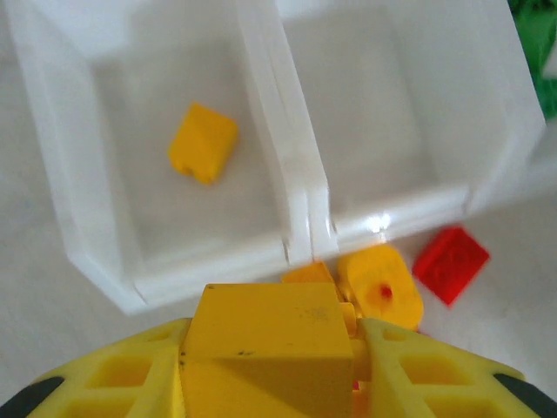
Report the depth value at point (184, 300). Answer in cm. The depth is 24.0 cm.
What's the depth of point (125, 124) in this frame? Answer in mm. Approximately 243 mm.
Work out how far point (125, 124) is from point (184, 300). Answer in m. Close to 0.133 m.
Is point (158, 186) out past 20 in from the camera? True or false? False.
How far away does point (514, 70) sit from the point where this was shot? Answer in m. It's roughly 0.180 m from the lens.
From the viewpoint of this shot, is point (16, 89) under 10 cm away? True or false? False.
